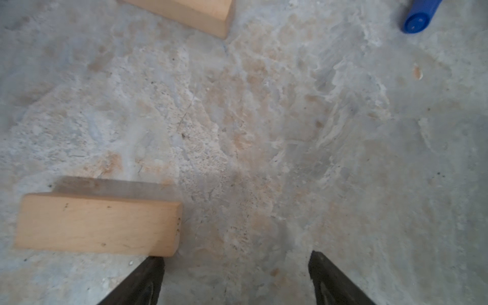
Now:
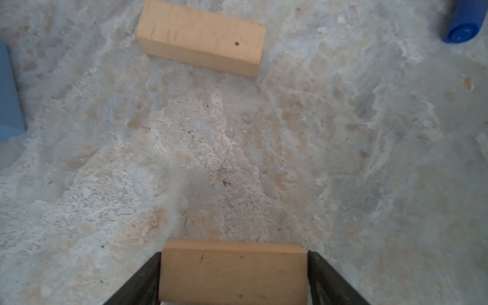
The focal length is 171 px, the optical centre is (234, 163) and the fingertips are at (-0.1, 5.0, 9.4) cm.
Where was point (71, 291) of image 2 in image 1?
[11, 228]
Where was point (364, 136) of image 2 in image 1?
[321, 107]
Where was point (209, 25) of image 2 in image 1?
out of view
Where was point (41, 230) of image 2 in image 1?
out of view
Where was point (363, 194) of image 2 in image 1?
[314, 161]
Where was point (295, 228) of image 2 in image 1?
[247, 185]
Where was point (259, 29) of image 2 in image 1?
out of view
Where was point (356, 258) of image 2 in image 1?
[301, 217]
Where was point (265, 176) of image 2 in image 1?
[224, 134]
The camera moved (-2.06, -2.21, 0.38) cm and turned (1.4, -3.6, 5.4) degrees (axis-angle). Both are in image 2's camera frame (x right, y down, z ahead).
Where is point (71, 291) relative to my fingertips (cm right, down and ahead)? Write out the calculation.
In image 1: (11, 228)
Lens distortion: small
Corrected for the turn = (11, 228) rotated by (-1.4, 3.6, -5.4) degrees = (42, 247)
Shift in y = 247 - 291 = -44 px
Pixels from centre = 247 - 163 = 84 px
Depth = (focal length * move down - pixels from centre * move ahead) / shift = (171 * (-2.21) - 84 * 0.38) / (-44) = (-377.91 - 31.92) / (-44) = -409.83 / (-44) = 9.3 cm
Right of the camera ≈ -9.0 cm
Down from the camera ≈ 6.5 cm
Offset = (right, down, depth) - fingertips = (-9.0, 6.5, 9.3) - (-0.1, 5.0, 9.4) = (-8.9, 1.5, -0.1) cm
Between the fingers? no
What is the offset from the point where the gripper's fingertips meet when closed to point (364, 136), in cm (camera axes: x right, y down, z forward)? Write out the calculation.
In image 1: (321, 107)
Lens distortion: small
Corrected for the turn = (321, 107) rotated by (-1.4, 3.6, -5.4) degrees = (328, 101)
Shift in x = 328 - 364 = -36 px
Pixels from centre = 328 - 234 = 94 px
Depth = (focal length * move right - pixels from centre * move ahead) / shift = (171 * (-2.06) - 94 * 0.38) / (-36) = (-352.26 - 35.72) / (-36) = -387.98 / (-36) = 10.8 cm
Right of the camera = (x - centre x) * depth / focal length = (364 - 234) * 10.8 / 171 = 8.2 cm
Down from the camera = (y - centre y) * depth / focal length = (136 - 163) * 10.8 / 171 = -1.7 cm
Offset = (right, down, depth) - fingertips = (8.2, -1.7, 10.8) - (-0.1, 5.0, 9.4) = (8.3, -6.7, 1.4) cm
Between the fingers? no
